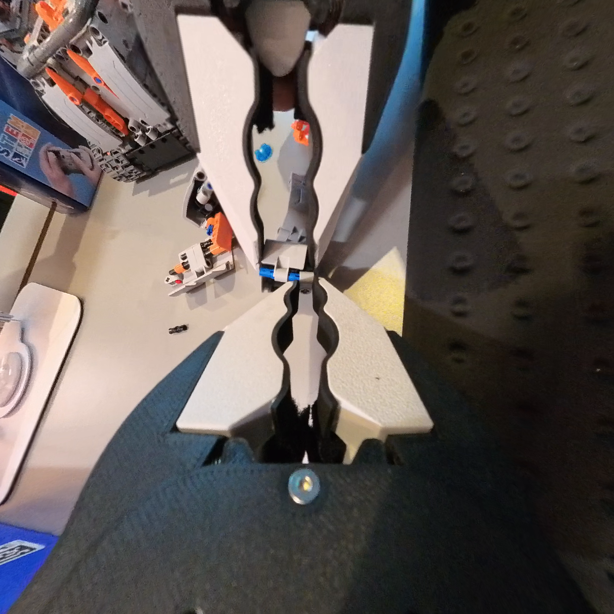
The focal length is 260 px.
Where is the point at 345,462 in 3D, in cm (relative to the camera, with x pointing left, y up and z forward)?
(-2.1, -8.5, 14.1)

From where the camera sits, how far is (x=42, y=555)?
186 mm

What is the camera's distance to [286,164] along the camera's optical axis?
0.220m

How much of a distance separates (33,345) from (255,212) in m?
0.360

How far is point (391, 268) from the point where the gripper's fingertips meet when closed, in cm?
5.4

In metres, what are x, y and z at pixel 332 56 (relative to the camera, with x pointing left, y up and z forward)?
(-0.009, 0.094, 0.096)

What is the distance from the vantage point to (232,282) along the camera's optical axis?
0.212 meters

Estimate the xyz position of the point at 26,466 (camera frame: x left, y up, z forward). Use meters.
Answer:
(0.282, -0.160, 0.259)

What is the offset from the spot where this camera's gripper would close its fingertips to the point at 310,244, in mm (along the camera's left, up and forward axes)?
(-2, 18, -14)

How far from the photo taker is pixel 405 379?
0.075 m

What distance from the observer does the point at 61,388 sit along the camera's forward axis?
0.269 metres

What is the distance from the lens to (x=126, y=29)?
0.193m

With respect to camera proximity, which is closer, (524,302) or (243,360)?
(243,360)

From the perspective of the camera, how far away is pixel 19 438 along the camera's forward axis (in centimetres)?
26.9

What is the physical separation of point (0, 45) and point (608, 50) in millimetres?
496

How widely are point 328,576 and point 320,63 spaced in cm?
14.5

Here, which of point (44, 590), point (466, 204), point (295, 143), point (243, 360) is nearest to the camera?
point (44, 590)

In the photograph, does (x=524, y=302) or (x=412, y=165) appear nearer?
(x=524, y=302)

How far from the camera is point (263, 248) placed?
145mm

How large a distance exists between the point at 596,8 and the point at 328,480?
248mm

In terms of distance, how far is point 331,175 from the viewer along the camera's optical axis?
0.391 feet

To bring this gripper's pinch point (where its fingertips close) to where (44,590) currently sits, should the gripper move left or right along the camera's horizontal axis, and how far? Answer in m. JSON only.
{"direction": "left", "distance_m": 0.042}

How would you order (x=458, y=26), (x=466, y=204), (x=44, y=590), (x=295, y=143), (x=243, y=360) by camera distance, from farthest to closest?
(x=295, y=143) > (x=458, y=26) > (x=466, y=204) > (x=243, y=360) > (x=44, y=590)

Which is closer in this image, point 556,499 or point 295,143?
point 556,499

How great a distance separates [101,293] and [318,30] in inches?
12.09

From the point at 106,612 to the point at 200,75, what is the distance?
5.59 inches

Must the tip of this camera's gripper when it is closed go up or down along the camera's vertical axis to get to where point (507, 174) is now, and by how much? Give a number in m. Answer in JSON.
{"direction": "up", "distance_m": 0.051}
